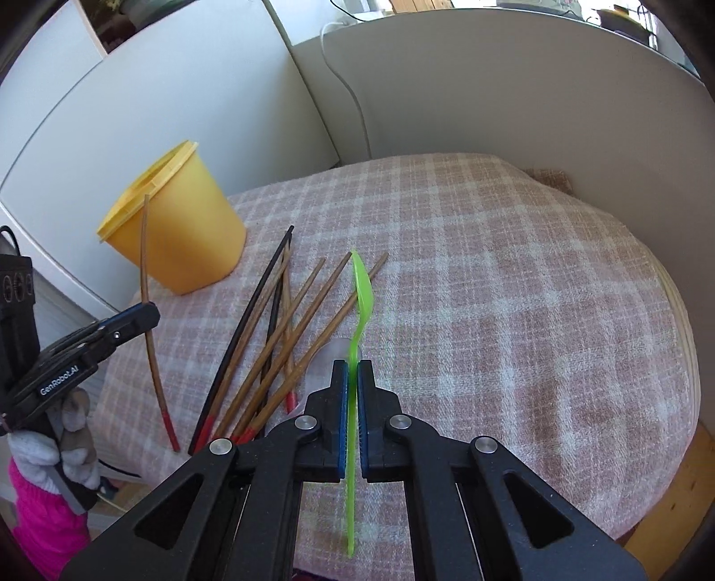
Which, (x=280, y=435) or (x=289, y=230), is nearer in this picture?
(x=280, y=435)

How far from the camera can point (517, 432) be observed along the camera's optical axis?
12.7 cm

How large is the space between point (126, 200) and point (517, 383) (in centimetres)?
44.1

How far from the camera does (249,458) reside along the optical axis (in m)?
0.064

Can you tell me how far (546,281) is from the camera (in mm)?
166

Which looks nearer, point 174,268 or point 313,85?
point 174,268

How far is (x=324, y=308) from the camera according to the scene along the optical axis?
223mm

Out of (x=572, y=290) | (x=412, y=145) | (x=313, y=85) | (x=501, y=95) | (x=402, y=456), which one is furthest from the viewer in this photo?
(x=313, y=85)

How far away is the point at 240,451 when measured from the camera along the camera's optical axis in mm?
67

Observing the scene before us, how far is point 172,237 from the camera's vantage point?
0.221 metres

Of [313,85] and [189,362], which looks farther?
[313,85]

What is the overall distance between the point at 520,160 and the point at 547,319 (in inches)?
9.45

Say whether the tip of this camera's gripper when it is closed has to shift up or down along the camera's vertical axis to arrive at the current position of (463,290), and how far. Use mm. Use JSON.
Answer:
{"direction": "up", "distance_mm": 41}

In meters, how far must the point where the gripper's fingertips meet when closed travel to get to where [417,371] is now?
0.059

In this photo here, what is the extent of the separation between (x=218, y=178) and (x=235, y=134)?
0.093 m

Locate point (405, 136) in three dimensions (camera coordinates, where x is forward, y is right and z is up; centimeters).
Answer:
(39.8, 8.6, 26.6)

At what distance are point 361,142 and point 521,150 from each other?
32.5cm

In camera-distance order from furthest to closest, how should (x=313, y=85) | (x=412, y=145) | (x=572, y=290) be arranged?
(x=313, y=85) → (x=412, y=145) → (x=572, y=290)

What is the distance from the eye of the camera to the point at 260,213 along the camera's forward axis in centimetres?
33.7

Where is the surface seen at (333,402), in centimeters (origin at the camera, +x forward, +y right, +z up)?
(8.9, -0.7, -3.6)

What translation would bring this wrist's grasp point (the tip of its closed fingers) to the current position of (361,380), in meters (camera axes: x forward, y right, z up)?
(-0.026, 0.002, 0.004)

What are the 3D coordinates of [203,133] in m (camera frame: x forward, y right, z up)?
(0.389, -0.278, 0.301)

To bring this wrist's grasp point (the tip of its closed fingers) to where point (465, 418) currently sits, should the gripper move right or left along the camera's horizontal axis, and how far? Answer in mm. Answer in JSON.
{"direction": "right", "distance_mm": 66}

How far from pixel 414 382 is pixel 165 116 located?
1.789 feet

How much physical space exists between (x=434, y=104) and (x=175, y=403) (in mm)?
480

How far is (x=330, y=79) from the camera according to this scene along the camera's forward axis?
391 mm

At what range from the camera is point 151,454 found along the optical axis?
188mm
